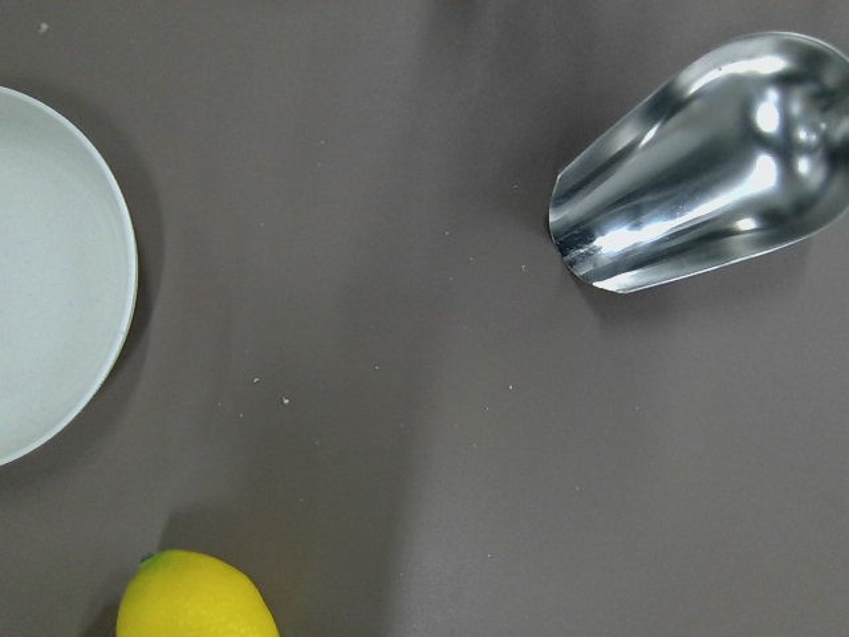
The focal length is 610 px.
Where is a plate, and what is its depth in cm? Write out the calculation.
Pixel: (69, 271)
Endpoints: (68, 122), (68, 422)
Size in the image = 422 - 122 = 300 px
Actual size ~ 15.2 cm
Distance = focal length * actual size / size in the image = 610 * 15.2 / 300 = 30.9 cm
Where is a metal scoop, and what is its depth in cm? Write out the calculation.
Pixel: (723, 171)
Endpoints: (676, 77), (737, 260)
Size in the image = sqrt((737 - 676)**2 + (260 - 77)**2) = 193 px
Actual size ~ 9.2 cm
Distance = focal length * actual size / size in the image = 610 * 9.2 / 193 = 29.1 cm
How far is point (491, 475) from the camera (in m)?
0.319
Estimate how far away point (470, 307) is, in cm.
32.3
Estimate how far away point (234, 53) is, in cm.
33.3
